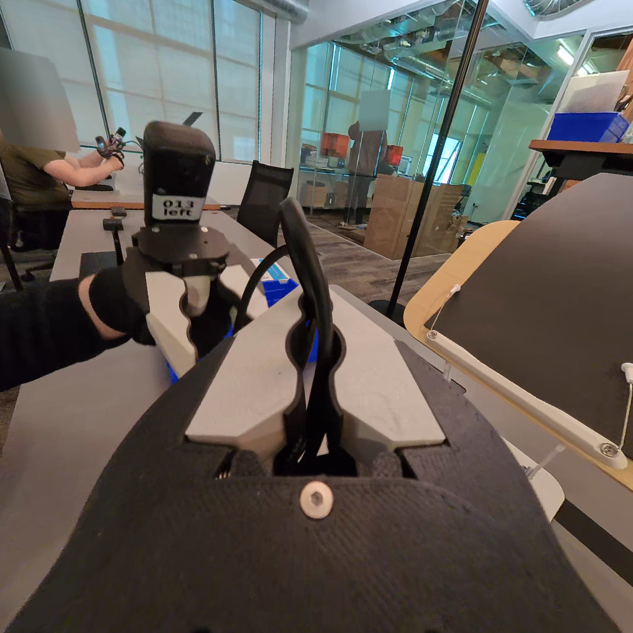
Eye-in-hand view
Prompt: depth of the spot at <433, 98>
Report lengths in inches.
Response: 183.2 inches.

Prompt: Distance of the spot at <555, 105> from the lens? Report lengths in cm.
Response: 284.2 centimetres.

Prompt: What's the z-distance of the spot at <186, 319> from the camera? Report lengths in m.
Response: 0.186 metres.

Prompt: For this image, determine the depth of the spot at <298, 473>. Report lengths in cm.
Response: 12.4 centimetres.

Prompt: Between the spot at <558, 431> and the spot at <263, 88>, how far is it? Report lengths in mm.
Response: 5736 millimetres.

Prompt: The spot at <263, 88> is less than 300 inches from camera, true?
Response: Yes.

